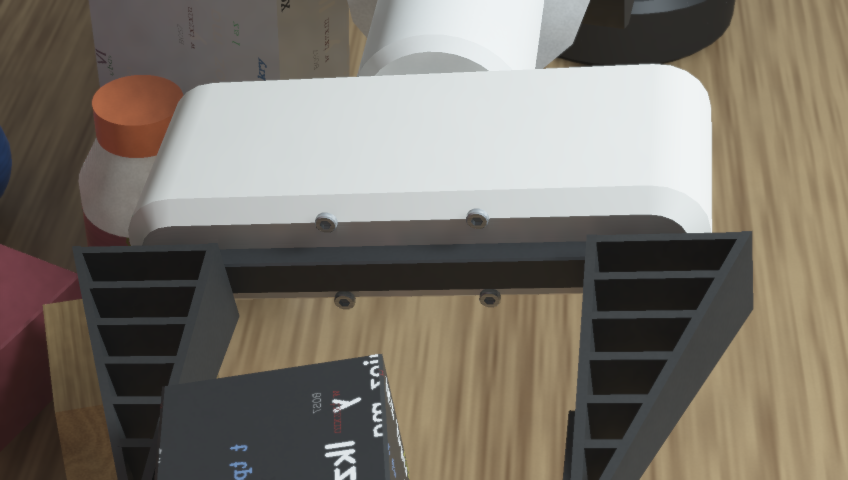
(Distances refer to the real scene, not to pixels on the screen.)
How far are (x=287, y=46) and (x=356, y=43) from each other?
209 millimetres

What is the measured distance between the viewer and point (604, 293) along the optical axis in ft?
1.099

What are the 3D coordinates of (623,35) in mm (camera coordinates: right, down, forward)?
(90, -92, 721)

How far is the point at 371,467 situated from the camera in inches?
11.49

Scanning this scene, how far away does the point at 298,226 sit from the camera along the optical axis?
0.359 m

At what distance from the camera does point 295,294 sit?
0.374 metres

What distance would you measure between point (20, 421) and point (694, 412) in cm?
23.3

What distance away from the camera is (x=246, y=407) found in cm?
30.8

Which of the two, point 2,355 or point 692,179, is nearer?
point 692,179

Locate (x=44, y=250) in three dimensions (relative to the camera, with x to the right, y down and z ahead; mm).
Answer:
(-148, 4, 627)

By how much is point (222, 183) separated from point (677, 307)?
10.7 cm

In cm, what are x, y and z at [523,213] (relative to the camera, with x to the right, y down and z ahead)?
(2.2, -0.6, 34.9)

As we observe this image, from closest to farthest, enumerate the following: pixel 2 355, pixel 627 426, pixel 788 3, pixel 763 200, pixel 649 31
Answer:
pixel 627 426, pixel 2 355, pixel 763 200, pixel 649 31, pixel 788 3

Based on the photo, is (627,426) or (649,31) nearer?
(627,426)

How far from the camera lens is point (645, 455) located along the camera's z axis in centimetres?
31.2

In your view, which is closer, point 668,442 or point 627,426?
point 627,426

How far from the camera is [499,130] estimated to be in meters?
0.366

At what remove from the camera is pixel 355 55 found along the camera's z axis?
0.741 m

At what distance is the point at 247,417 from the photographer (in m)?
0.306

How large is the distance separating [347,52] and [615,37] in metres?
0.189

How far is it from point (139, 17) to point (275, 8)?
0.074 metres

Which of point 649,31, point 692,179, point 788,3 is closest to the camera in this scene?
point 692,179

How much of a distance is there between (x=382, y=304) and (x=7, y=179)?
0.515ft
